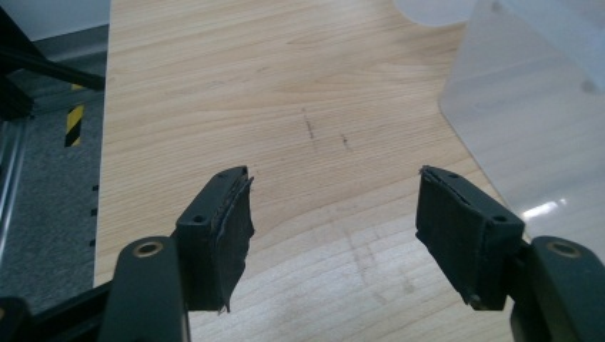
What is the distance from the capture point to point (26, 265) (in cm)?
79.7

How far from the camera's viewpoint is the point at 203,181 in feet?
0.669

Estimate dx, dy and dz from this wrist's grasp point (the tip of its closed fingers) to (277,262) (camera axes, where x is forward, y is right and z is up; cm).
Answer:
(6.0, -2.4, -4.6)

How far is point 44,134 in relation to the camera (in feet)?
3.368

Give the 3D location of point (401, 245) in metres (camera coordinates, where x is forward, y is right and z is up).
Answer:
(0.174, 0.056, -0.043)

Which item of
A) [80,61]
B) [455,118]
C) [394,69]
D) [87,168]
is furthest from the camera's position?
[80,61]

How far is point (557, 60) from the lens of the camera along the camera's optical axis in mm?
133

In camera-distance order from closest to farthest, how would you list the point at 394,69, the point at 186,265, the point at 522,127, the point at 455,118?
the point at 186,265 < the point at 522,127 < the point at 455,118 < the point at 394,69

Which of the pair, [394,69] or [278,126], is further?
[394,69]

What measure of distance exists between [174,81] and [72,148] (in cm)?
97.0

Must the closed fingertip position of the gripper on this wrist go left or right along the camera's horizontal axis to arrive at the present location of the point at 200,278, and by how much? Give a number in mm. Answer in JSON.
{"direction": "left", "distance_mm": 34}

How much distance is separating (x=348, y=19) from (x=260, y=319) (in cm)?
26.1

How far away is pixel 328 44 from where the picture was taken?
269 mm

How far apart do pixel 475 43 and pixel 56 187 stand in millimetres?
1120

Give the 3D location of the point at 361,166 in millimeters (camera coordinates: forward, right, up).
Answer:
(203, 39, 2)

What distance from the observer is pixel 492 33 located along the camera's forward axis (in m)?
0.160

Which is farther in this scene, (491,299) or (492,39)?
(492,39)

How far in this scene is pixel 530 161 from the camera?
0.532 ft

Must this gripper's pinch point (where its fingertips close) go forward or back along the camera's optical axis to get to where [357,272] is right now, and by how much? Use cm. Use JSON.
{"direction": "forward", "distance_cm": 5.5}

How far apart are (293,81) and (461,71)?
0.396ft

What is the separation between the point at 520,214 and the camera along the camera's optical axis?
0.583 feet

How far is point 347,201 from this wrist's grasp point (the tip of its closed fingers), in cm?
8.0

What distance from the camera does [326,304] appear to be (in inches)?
6.30

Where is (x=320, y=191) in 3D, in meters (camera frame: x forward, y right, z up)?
(0.195, 0.012, -0.014)

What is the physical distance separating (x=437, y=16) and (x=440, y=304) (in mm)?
250

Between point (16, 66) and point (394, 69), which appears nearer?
point (394, 69)

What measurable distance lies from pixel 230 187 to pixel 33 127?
1323 millimetres
